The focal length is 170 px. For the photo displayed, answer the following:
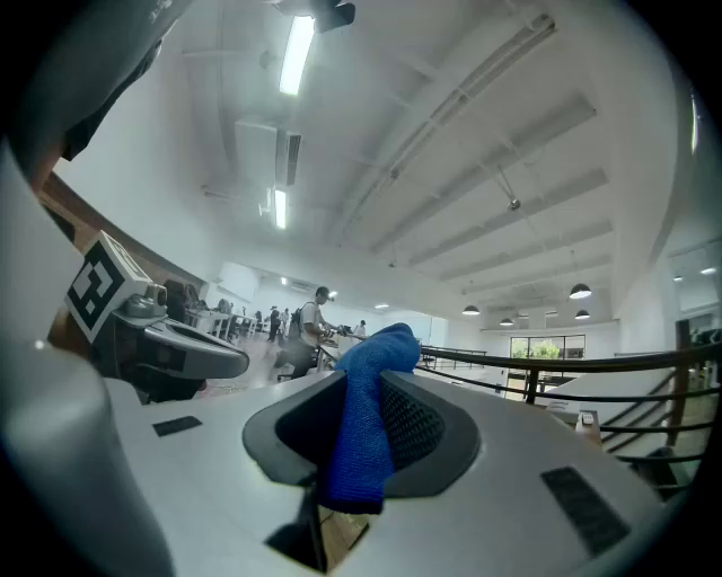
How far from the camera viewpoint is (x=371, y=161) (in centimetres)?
219.3

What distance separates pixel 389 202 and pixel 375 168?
875 millimetres

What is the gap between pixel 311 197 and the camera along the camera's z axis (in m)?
3.091

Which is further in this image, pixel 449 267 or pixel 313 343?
pixel 449 267

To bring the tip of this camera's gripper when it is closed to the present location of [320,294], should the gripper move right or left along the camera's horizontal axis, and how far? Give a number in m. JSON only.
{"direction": "left", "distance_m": 0.579}

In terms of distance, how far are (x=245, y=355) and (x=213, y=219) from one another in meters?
4.843

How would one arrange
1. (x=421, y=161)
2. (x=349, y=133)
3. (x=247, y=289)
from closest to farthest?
(x=349, y=133) → (x=421, y=161) → (x=247, y=289)

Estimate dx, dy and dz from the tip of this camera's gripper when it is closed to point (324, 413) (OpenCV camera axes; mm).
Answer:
(-13, 15, -26)

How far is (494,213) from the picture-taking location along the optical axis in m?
2.749

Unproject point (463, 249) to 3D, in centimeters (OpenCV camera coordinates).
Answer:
(259.7, -99.0, 393.7)

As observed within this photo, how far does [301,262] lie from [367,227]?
1.931 meters

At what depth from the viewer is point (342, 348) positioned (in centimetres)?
232.5

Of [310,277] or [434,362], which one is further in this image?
[434,362]

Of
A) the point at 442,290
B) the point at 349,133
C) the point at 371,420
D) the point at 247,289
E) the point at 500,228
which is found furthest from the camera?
the point at 442,290

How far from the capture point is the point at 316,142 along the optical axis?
1.947 metres

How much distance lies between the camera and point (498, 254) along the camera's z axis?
371.0 centimetres

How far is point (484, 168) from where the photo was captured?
6.050 ft

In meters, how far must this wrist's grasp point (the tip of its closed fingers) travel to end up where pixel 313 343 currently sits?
2.376

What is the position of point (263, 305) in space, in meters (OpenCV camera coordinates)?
(-2.813, 0.508, 4.531)

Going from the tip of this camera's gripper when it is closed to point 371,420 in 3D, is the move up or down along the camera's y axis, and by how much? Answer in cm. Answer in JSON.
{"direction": "down", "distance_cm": 3.0}

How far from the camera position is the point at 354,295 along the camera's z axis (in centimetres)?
472.1

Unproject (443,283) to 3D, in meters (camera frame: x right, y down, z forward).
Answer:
(2.772, -0.166, 5.407)

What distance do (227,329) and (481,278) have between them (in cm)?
768.8

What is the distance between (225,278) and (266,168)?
3.217 m

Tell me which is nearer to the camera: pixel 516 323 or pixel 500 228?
pixel 500 228

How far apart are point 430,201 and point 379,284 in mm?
2643

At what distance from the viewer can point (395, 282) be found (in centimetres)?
503.8
